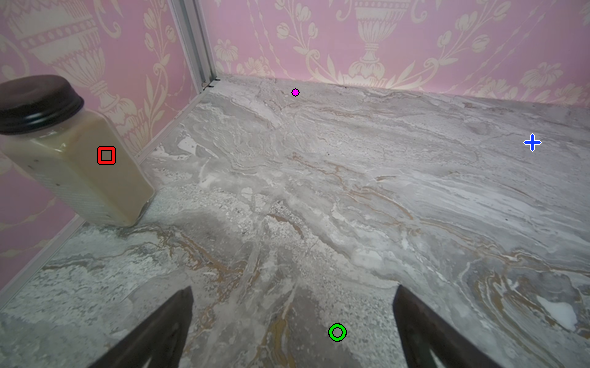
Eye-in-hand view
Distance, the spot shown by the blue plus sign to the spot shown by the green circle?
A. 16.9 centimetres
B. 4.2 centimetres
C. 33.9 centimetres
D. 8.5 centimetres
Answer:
C
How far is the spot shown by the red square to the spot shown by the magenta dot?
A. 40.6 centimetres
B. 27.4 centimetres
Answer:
B
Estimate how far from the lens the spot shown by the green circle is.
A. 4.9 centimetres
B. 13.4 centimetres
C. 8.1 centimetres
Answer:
B
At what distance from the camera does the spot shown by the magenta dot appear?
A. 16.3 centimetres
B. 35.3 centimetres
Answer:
B
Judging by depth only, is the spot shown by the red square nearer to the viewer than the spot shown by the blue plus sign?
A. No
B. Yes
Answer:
B
